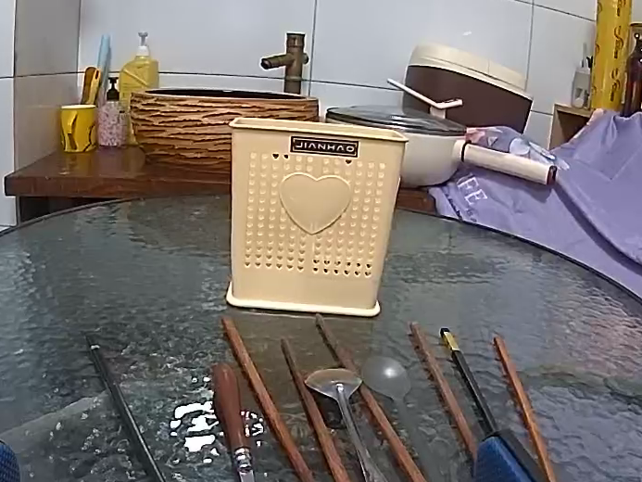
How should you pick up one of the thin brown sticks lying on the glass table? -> Close your gripper gently across the middle of the stick, keeping clear of the utensils beside it.
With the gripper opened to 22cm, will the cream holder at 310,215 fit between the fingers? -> yes
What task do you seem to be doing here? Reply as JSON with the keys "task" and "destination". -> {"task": "tidying up chopsticks and spoons", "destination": "cream utensil holder"}
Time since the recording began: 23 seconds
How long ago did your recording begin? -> Your recording began 23 seconds ago.
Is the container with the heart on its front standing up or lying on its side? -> Standing upright
